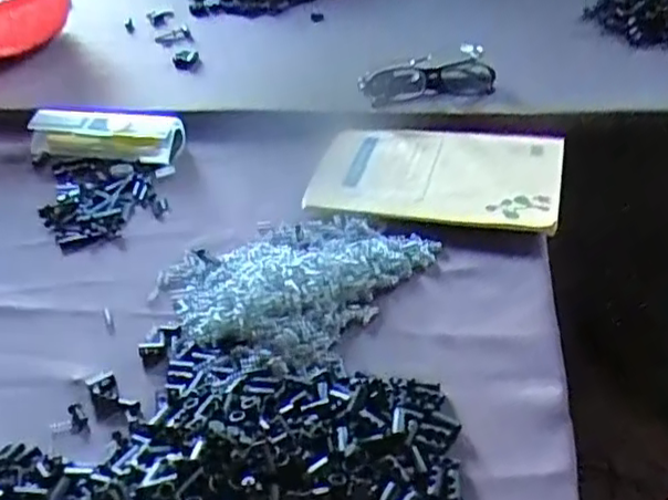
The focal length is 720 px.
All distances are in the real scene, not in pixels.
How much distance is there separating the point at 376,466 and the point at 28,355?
0.271 meters

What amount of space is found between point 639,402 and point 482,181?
53.8 centimetres

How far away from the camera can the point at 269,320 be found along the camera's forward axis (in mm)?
493

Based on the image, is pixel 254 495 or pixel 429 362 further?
pixel 429 362

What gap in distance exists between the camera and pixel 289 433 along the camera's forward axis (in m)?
0.415

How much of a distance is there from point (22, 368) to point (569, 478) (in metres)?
0.370

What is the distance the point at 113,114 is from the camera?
27.62 inches

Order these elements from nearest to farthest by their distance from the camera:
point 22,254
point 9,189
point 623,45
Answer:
1. point 22,254
2. point 9,189
3. point 623,45

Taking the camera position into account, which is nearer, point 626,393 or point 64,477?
point 64,477

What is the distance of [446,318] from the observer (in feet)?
1.687

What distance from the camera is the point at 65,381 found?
494 mm

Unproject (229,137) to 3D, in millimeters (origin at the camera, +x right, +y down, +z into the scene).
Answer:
(-105, -113, 722)

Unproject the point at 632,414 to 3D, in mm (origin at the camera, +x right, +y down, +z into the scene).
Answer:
(407, 224, 978)

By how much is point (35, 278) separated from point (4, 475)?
19.4cm

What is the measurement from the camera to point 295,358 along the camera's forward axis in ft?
1.583

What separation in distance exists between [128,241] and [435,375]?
1.005ft

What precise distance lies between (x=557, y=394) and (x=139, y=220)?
391mm

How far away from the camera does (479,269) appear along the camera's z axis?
0.547 metres

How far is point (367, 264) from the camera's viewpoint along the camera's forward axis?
0.543 meters

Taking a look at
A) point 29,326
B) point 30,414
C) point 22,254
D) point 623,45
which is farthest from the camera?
point 623,45

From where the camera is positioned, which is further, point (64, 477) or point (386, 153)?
point (386, 153)

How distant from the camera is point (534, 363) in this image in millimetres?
473

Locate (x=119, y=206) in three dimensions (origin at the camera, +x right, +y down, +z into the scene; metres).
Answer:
(-0.192, -0.039, 0.642)
